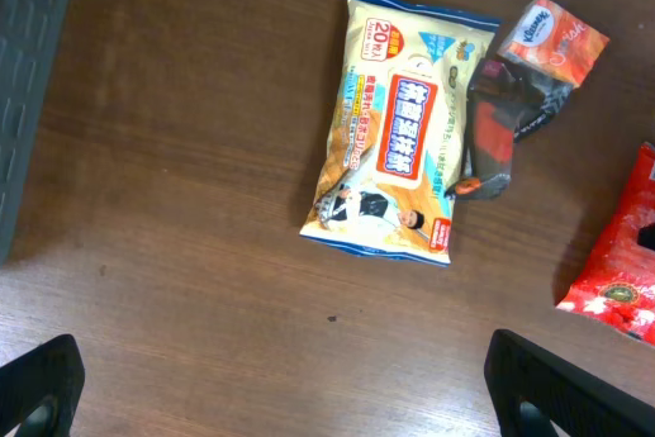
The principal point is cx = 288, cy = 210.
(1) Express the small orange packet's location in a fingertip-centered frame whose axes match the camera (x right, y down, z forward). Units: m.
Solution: (0.237, -0.179, 0.263)
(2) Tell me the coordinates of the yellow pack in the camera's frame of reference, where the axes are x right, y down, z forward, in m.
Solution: (0.079, 0.005, 0.349)
